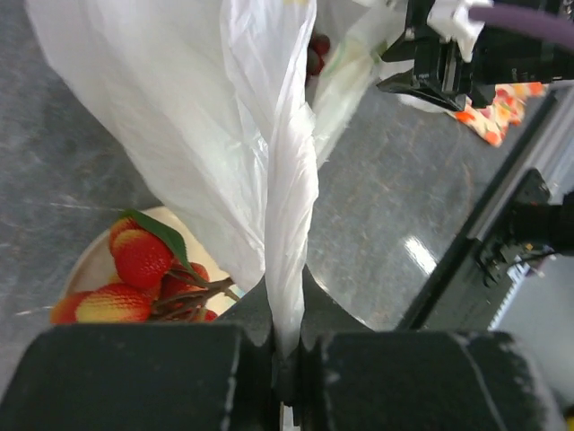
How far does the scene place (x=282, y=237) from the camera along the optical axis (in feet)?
0.322

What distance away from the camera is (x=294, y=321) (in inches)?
3.24

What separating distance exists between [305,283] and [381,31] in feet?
0.804

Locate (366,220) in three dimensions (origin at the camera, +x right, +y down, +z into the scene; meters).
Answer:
(0.091, 0.005, 0.433)

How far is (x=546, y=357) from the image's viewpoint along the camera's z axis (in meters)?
0.604

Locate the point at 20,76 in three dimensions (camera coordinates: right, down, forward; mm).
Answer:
(-219, -113, 280)

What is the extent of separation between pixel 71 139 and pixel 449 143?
0.459m

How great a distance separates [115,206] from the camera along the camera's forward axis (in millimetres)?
312

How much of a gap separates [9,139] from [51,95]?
0.048 m

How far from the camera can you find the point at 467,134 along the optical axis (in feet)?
1.679

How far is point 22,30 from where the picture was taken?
281 millimetres

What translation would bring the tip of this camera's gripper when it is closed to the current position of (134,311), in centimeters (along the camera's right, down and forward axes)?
(-9.6, 4.0, 6.9)

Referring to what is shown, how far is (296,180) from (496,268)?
1.758 feet

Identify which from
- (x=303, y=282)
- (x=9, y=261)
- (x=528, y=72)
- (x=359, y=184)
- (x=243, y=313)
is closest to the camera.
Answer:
(x=243, y=313)

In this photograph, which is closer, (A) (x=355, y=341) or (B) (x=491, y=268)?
(A) (x=355, y=341)

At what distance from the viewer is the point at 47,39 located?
26.9cm

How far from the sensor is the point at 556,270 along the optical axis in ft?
2.013

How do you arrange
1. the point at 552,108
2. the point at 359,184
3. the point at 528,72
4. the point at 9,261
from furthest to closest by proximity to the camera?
the point at 552,108
the point at 359,184
the point at 9,261
the point at 528,72

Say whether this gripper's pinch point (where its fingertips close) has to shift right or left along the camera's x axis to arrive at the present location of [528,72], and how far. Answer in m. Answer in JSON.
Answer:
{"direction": "right", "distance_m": 0.150}

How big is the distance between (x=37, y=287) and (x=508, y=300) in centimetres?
61.8

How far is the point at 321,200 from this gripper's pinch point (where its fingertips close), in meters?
0.260

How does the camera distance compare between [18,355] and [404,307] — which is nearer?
[18,355]

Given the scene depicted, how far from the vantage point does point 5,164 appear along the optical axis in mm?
277

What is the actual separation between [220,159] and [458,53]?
0.513 feet

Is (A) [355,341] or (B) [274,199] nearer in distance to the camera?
(A) [355,341]

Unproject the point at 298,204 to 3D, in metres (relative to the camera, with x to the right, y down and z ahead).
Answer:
(0.002, -0.003, 0.100)

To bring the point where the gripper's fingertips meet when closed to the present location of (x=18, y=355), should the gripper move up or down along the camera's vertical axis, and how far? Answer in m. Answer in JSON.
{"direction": "down", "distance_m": 0.094}
